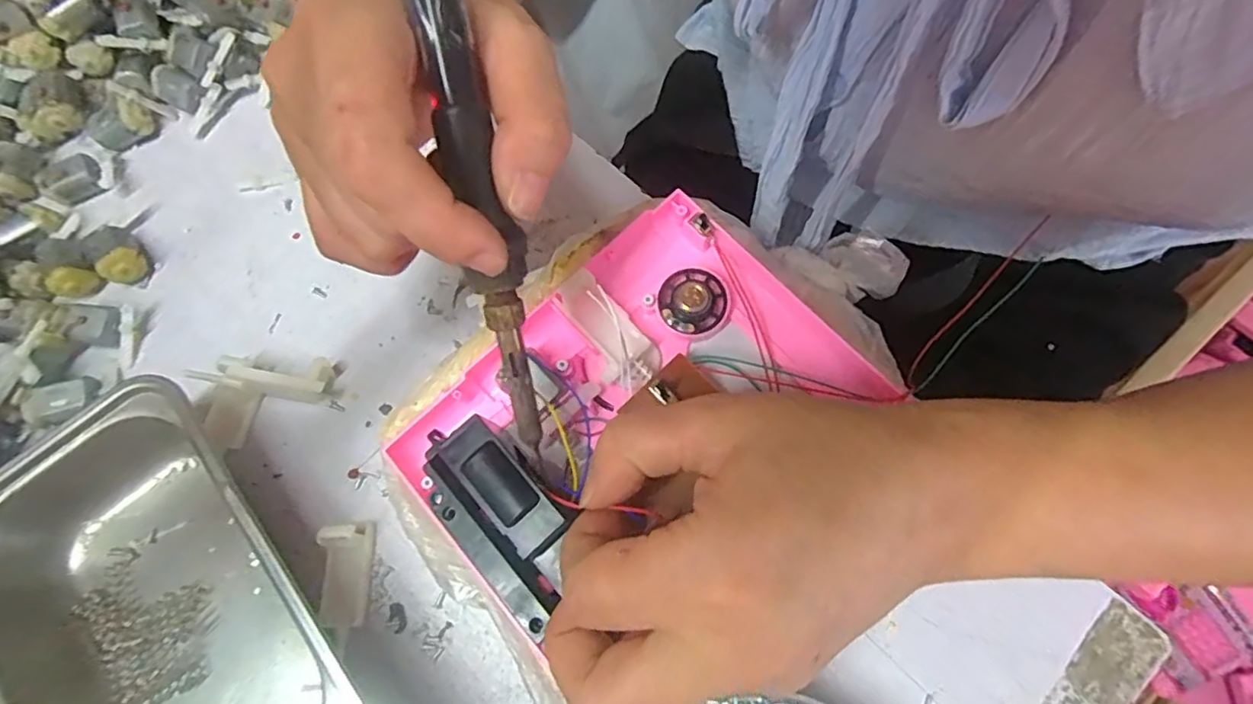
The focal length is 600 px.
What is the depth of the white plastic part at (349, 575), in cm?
25.4
